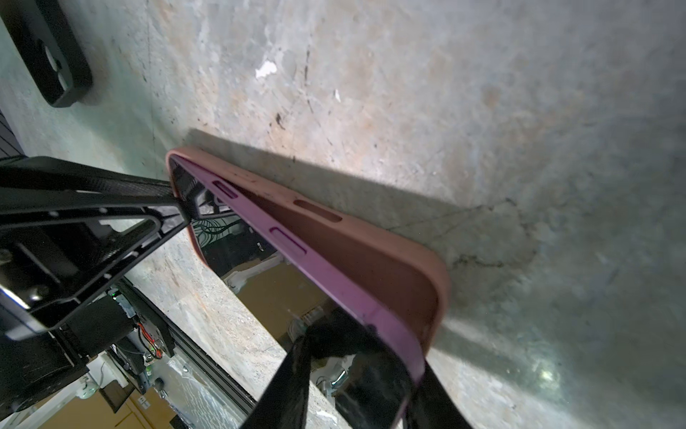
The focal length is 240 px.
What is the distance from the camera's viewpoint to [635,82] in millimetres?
45

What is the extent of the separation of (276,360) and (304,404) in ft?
0.420

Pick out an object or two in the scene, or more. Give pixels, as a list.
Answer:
- phone case (393, 260)

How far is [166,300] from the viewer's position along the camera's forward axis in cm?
28.4

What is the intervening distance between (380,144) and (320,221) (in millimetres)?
32

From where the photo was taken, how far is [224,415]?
1.086 feet

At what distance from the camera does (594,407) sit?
0.072 meters

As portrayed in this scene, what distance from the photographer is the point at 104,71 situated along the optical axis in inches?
6.00

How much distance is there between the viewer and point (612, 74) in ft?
0.152

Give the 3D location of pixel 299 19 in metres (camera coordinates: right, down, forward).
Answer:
(-0.016, -0.055, 0.074)

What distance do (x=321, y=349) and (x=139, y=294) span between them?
0.398 meters

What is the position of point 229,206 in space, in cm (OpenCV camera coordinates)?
(-4.7, -0.2, 9.3)

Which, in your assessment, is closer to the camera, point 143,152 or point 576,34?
point 576,34

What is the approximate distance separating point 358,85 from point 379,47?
0.011m

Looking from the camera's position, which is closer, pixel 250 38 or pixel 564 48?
pixel 564 48

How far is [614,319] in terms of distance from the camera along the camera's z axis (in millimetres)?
61

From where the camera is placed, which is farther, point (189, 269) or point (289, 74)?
point (189, 269)

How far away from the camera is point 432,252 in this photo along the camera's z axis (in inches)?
3.16
